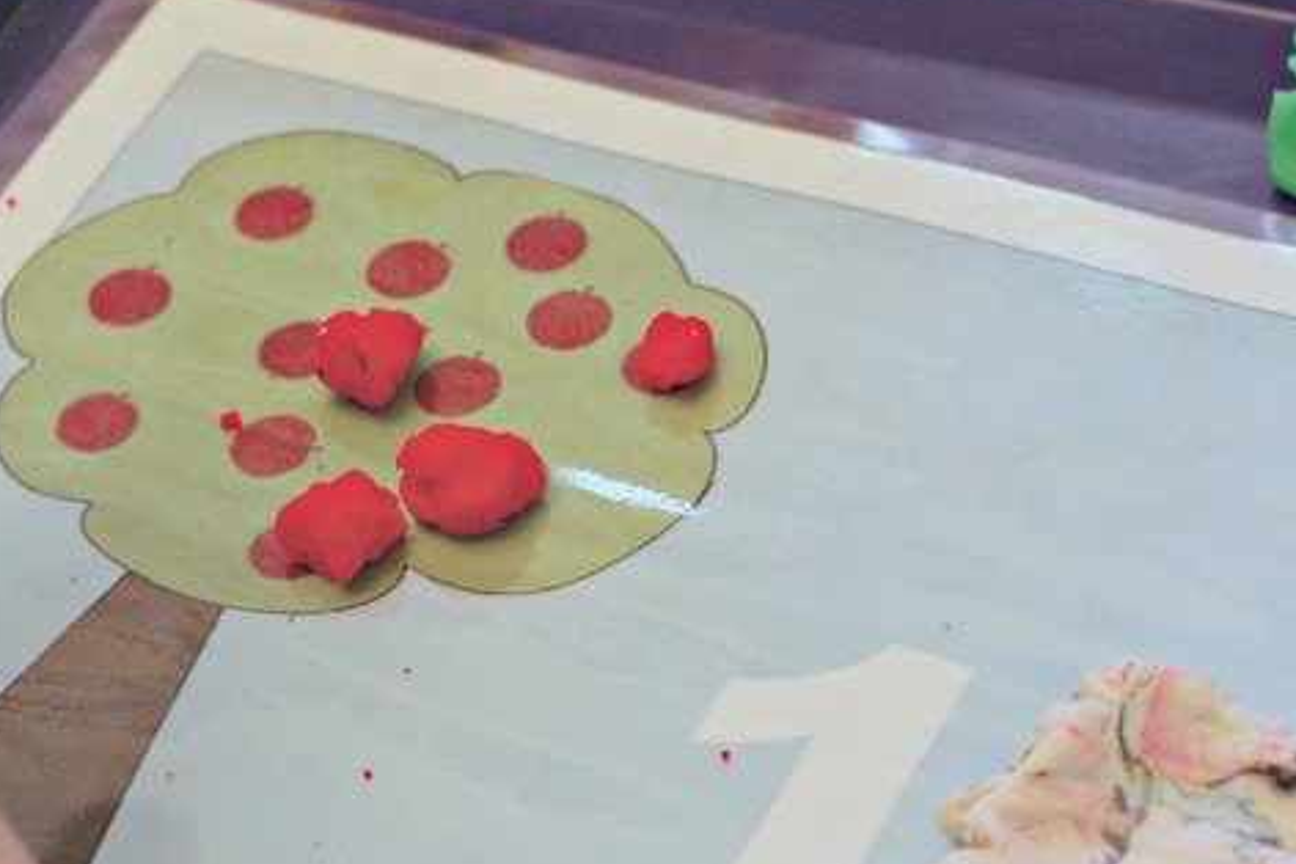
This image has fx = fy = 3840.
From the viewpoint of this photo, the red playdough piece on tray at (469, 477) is 62.2 cm away.
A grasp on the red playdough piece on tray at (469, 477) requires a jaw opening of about 2.3 cm.
